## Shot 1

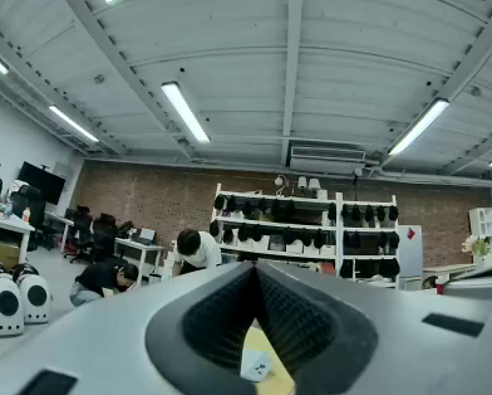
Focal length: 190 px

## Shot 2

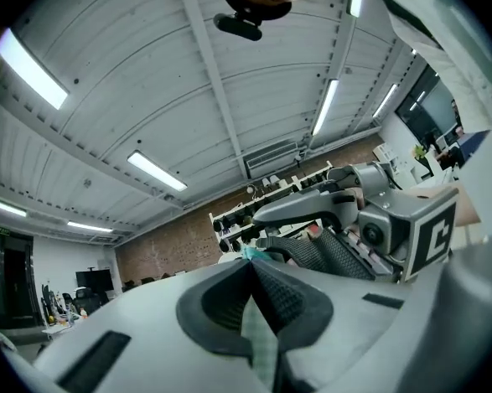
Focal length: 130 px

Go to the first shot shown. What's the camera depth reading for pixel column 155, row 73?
Roughly 6.5 feet from the viewpoint.
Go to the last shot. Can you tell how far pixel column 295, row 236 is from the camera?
Its depth is about 7.2 feet.
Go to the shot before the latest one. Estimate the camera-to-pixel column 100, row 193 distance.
Depth: 13.5 feet.
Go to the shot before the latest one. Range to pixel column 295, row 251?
Maybe 8.9 feet.
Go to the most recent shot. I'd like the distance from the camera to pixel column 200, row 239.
The camera is 10.0 feet from pixel column 200, row 239.
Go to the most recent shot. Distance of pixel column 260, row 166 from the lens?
It's 9.5 feet away.
